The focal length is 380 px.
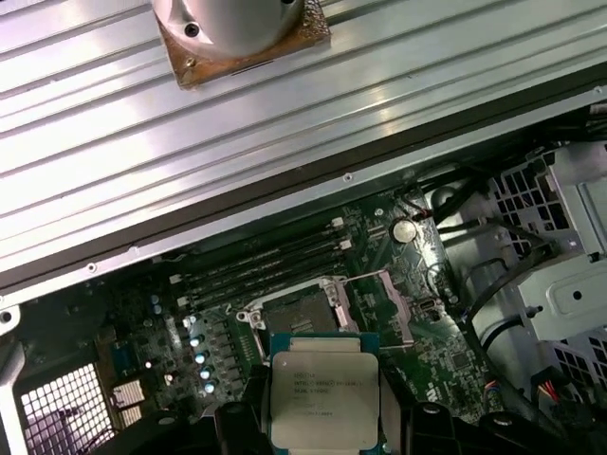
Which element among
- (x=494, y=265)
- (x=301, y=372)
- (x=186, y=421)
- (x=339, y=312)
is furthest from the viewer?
(x=494, y=265)

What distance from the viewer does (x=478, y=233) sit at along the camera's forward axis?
0.350 metres

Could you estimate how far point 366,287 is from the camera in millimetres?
333

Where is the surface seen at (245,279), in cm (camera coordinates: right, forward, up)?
(-5.2, 33.3, -4.2)

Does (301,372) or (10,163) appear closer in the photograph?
(301,372)

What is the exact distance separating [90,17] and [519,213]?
0.450 m

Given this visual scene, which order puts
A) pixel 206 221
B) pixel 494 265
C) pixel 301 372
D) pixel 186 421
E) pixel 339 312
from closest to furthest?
1. pixel 186 421
2. pixel 301 372
3. pixel 206 221
4. pixel 339 312
5. pixel 494 265

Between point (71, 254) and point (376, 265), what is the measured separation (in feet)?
0.768

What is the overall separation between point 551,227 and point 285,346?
240 millimetres

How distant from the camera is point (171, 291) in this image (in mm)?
333

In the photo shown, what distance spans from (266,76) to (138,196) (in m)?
0.172

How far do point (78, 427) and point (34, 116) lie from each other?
291 mm

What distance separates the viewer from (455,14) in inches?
14.75

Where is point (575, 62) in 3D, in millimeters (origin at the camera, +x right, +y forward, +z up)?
(266, 364, 167)

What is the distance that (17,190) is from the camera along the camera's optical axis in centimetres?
36.2

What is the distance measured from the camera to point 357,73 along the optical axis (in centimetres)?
37.1

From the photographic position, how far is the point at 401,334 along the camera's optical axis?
1.078 ft

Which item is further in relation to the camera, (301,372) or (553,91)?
(553,91)

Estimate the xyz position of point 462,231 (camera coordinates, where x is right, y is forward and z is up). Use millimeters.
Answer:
(149, 352, 0)

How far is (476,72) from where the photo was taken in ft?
1.207

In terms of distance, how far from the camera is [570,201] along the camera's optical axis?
257 millimetres

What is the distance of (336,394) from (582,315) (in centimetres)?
20.3
